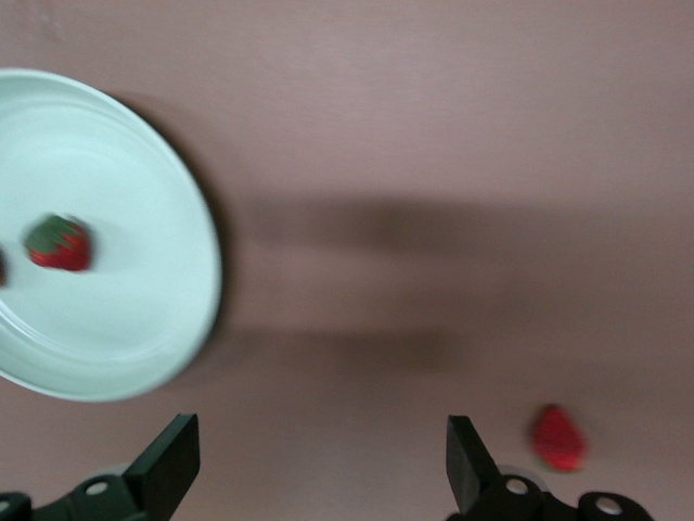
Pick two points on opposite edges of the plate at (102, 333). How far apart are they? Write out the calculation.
Physical size ≈ 18.5 cm
Edge pixels: (110, 98), (110, 399)
Size in the image = 399 − 98 = 301 px
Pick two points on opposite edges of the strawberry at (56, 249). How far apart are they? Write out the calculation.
Physical size ≈ 2.9 cm
Edge pixels: (54, 267), (62, 219)
Size in the image = √((62 − 54)² + (267 − 219)²) = 49 px
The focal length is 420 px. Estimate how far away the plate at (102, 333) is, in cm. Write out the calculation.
Distance from the camera = focal length × physical size / size in the image = 420 × 18.5 / 301 = 25.8 cm
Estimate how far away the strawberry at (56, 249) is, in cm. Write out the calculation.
Distance from the camera = focal length × physical size / size in the image = 420 × 2.9 / 49 = 24.9 cm
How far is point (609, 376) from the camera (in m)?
0.262
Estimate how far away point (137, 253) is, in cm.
26.6
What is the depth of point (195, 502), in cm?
32.0
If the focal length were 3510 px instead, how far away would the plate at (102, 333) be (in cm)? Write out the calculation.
Distance from the camera = focal length × physical size / size in the image = 3510 × 18.5 / 301 = 215.7 cm
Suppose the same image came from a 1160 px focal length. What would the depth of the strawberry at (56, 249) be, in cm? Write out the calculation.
Distance from the camera = focal length × physical size / size in the image = 1160 × 2.9 / 49 = 68.7 cm
